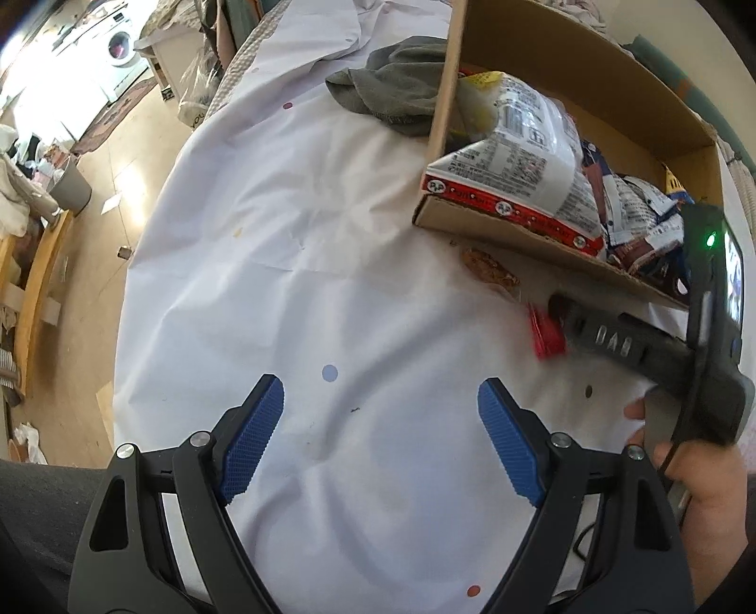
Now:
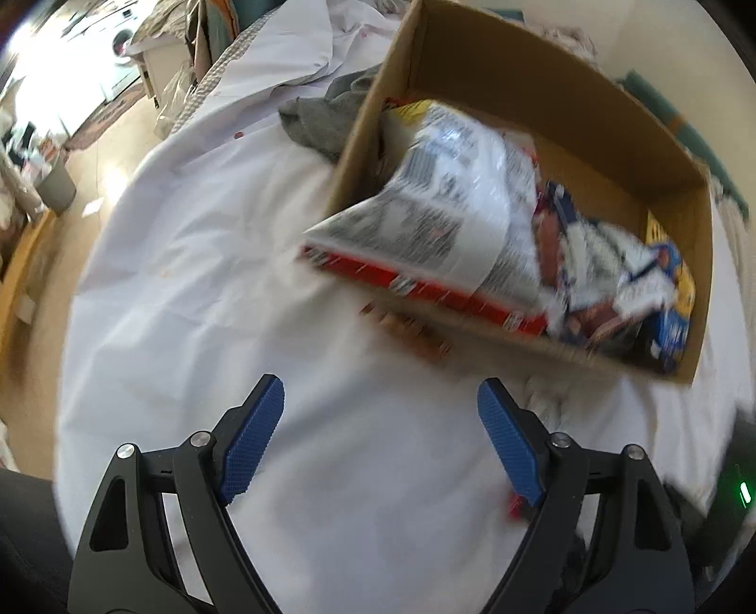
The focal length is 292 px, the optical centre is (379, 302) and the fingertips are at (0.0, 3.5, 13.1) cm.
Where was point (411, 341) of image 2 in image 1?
[485, 275]
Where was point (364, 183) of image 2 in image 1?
[451, 135]
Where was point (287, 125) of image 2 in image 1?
[338, 95]
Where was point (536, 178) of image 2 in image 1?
[578, 136]
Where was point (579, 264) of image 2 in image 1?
[615, 209]
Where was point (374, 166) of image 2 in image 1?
[457, 123]
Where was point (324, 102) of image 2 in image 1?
[370, 72]
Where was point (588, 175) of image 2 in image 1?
[613, 136]
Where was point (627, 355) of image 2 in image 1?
[661, 288]
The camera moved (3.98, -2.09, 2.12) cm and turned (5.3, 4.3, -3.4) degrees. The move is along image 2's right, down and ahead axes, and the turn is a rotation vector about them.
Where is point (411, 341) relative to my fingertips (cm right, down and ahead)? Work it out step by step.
Same point in image 1: (485, 275)
Lens distortion: too large to triangulate
Estimated depth ~ 17.8 cm
Right of the camera = (x - centre x) * depth / focal length = (411 - 379) * 17.8 / 292 = 2.0 cm
Down from the camera = (y - centre y) * depth / focal length = (341 - 302) * 17.8 / 292 = 2.4 cm
From the fingertips = (right, down, depth) - fingertips = (2.0, 2.4, 17.8) - (0.0, 3.5, 13.1) = (2.0, -1.1, 4.7) cm
Between the fingers? no
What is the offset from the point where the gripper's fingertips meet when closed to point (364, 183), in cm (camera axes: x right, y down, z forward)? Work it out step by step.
Same point in image 1: (451, 135)
Lens distortion: too large to triangulate
Estimated depth ~ 12.3 cm
Right of the camera ~ -0.7 cm
Down from the camera ~ -5.4 cm
From the fingertips = (right, down, depth) - fingertips = (-0.7, -5.4, 12.3) - (0.0, 3.5, 13.1) = (-0.7, -8.9, -0.8) cm
Between the fingers? no
